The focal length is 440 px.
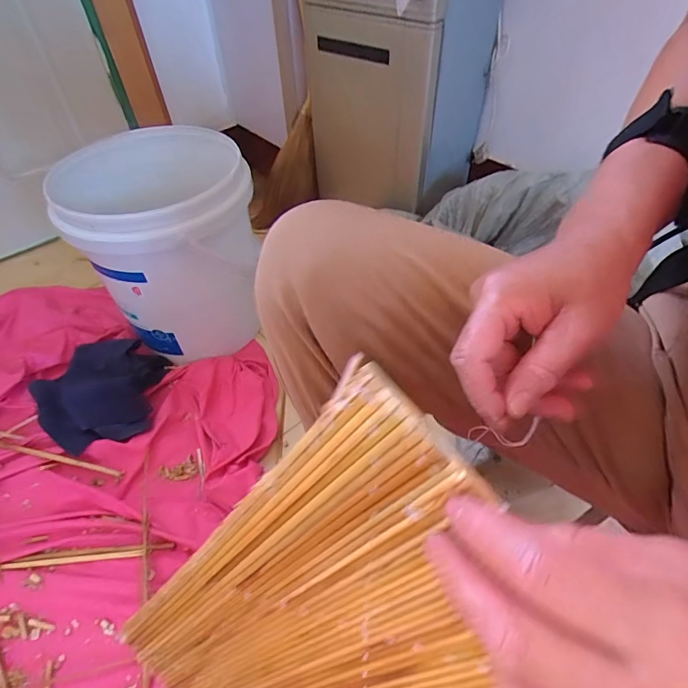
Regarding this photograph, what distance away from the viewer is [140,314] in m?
0.72

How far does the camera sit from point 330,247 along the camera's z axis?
0.28 m

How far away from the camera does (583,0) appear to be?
3.101 ft

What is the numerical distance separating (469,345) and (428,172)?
2.741 ft

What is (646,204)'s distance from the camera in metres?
0.26

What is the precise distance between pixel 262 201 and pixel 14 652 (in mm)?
900

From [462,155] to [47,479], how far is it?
3.396ft

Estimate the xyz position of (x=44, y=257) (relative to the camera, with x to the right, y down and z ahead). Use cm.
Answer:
(-71.5, -20.7, 105.2)

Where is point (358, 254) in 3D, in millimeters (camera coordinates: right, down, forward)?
(9, -57, 281)

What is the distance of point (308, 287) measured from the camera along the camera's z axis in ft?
0.93

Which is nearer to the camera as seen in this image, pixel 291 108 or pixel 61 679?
pixel 61 679

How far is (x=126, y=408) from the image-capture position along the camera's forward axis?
708 mm

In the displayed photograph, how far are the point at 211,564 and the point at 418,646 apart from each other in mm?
151

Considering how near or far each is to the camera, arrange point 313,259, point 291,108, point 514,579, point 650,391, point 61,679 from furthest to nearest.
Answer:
point 291,108, point 61,679, point 650,391, point 313,259, point 514,579

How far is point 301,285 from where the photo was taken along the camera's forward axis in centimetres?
28.4

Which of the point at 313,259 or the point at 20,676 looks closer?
the point at 313,259

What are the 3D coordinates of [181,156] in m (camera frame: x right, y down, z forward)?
(-0.280, -0.323, 0.758)

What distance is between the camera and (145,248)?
595 millimetres

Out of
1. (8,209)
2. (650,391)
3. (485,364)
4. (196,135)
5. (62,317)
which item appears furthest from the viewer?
(8,209)

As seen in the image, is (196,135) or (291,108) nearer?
(196,135)

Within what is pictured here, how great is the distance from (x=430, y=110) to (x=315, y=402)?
0.72m

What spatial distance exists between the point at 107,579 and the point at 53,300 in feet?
1.90

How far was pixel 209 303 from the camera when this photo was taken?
715mm
